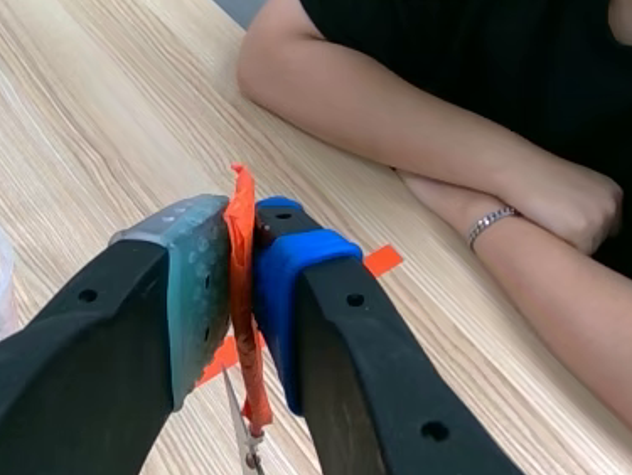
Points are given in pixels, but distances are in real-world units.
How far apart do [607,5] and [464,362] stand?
0.919 ft

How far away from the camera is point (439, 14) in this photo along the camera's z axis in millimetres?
533

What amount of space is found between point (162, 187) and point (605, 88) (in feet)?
1.175

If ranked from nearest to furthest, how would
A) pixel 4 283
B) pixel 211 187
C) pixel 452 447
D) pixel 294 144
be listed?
1. pixel 452 447
2. pixel 4 283
3. pixel 211 187
4. pixel 294 144

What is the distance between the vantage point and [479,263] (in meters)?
0.568

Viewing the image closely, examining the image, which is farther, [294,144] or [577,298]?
[294,144]

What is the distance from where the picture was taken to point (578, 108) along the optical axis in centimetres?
50.9

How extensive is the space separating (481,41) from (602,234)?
7.16 inches

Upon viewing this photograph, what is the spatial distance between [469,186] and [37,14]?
464 millimetres

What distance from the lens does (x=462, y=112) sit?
21.97 inches

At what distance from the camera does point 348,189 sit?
1.945 feet

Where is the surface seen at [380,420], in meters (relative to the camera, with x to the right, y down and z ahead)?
(0.007, 0.019, 0.068)

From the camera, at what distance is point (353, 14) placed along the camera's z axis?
1.797 ft

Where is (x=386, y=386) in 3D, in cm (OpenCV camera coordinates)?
(0.8, 1.6, 7.3)

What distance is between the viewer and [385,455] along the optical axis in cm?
6.4

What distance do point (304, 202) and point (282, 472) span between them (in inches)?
9.08

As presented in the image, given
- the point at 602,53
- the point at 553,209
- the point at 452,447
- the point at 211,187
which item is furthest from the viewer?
the point at 211,187

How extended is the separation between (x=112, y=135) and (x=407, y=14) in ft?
0.904

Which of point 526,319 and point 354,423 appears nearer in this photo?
point 354,423

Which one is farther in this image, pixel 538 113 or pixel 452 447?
pixel 538 113

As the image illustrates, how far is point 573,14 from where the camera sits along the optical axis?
47.9 cm

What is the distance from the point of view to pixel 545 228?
1.728 feet

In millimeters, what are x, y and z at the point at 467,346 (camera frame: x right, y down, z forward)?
(117, 84, 518)
